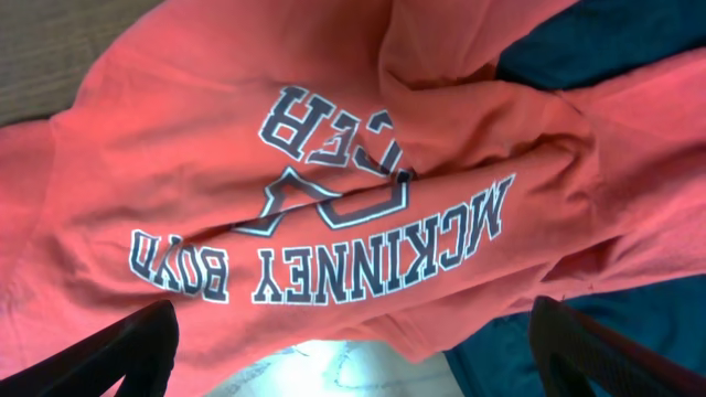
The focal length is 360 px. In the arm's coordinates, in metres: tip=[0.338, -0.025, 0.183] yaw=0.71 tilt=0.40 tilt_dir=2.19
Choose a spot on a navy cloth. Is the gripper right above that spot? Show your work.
Navy cloth: at (609, 36)
Going straight down, the gripper lands at: (341, 236)
Gap right in the picture: about 0.183 m
Gap up in the picture: about 0.142 m
Picture right, in the arm's axes = (cos(yaw), sin(yaw)) = (cos(0.71), sin(0.71)) = (0.758, 0.652)
Picture up, in the arm's axes = (-sin(yaw), cos(yaw)) = (-0.652, 0.758)
Move = gap right * picture right + gap up * picture up = 0.183 * (0.758, 0.652) + 0.142 * (-0.652, 0.758) = (0.046, 0.227) m
Goal = tip + move = (0.338, -0.025) + (0.046, 0.227) = (0.384, 0.202) m
Length of the move = sqrt(0.046^2 + 0.227^2) = 0.232 m
Lined up (within 0.02 m)? 0.232 >= 0.02, so no
